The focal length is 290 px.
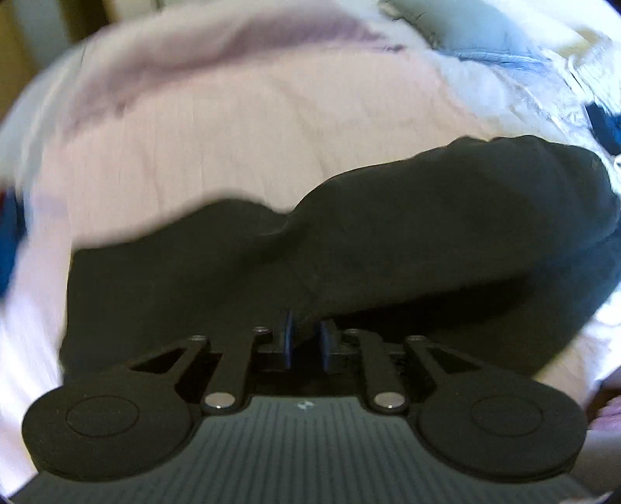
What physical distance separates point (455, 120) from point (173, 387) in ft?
1.55

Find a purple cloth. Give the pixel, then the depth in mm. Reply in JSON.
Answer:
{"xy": [252, 43], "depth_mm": 428}

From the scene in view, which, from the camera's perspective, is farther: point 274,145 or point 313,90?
point 313,90

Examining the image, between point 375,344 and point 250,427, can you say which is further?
point 375,344

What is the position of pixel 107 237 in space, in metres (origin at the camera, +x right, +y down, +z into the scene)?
(-0.218, -0.021, 0.256)

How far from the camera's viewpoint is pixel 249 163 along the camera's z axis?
12.21 inches

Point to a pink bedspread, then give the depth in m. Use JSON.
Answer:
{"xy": [233, 136], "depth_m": 0.334}

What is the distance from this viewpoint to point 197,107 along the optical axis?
0.36 metres

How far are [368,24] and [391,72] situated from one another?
29.9 cm

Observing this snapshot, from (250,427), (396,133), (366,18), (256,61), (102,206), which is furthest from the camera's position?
(366,18)

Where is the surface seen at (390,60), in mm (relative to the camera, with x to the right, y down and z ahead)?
(153, -384, 460)

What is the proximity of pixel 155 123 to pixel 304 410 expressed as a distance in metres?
0.43

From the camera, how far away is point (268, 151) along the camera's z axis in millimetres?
321

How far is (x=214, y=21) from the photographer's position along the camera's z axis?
15.36 inches

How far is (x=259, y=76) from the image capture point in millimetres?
408

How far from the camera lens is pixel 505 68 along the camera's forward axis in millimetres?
505

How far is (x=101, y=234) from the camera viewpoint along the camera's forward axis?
0.26 m

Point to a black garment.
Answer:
[388,233]

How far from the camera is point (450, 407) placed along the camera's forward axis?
59 mm
